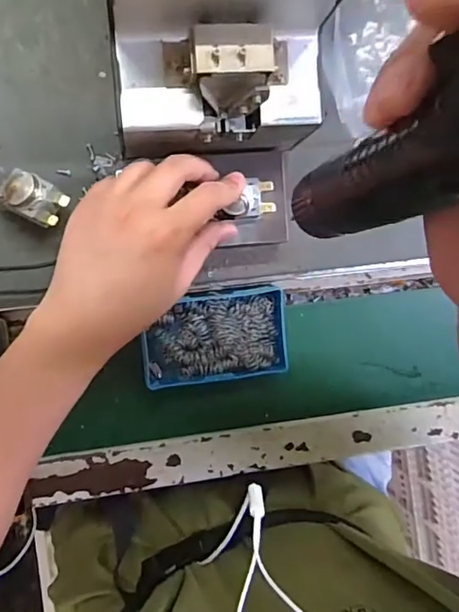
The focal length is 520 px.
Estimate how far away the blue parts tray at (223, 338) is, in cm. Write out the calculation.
Edges: (141, 347), (285, 329)
Physical span ≈ 11.8 cm
Apparent span = sqrt((285 - 141)^2 + (347 - 329)^2) = 145 px
Depth = focal length * physical span / apparent span = 520 * 11.8 / 145 = 42.3 cm
